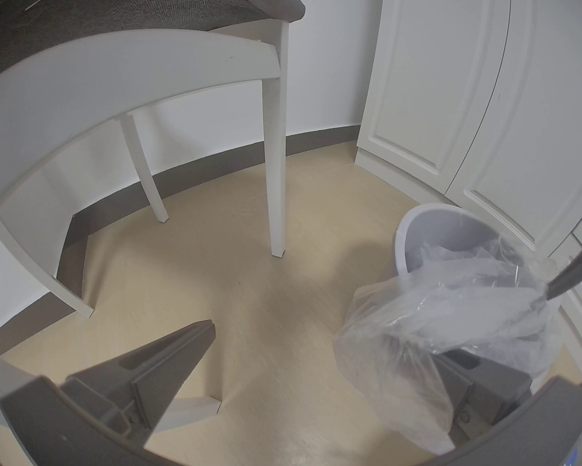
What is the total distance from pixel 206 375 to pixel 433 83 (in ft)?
2.936

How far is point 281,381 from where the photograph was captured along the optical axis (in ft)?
0.856

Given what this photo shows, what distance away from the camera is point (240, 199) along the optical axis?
0.579 metres

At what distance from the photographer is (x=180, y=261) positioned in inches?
16.25

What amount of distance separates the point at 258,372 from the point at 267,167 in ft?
1.101

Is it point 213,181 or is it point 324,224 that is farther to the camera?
point 213,181

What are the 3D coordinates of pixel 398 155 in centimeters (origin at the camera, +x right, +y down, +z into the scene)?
(38.4, -28.2, 58.5)

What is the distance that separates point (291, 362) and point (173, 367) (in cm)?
28.5

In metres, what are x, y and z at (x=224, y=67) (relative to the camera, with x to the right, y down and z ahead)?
(-0.046, -0.112, 0.098)

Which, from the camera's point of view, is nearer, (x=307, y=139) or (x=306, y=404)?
(x=306, y=404)

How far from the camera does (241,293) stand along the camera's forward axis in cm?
37.0

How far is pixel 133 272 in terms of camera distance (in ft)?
1.244

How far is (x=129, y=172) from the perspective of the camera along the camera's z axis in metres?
0.451

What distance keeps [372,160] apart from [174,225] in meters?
0.758

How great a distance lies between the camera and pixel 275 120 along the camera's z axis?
22.0cm

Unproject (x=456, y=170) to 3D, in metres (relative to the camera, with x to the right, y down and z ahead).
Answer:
(0.510, -0.193, 0.439)

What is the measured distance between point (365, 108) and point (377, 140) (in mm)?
131

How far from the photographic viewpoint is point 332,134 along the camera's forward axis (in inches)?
34.50

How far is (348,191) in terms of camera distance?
63.3 cm

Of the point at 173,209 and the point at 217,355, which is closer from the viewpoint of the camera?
the point at 217,355

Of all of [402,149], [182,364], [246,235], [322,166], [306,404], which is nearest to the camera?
[182,364]

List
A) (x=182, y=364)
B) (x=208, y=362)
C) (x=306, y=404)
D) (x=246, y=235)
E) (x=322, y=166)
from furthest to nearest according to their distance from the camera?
1. (x=322, y=166)
2. (x=246, y=235)
3. (x=208, y=362)
4. (x=306, y=404)
5. (x=182, y=364)

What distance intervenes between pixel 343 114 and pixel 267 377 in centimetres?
105.5
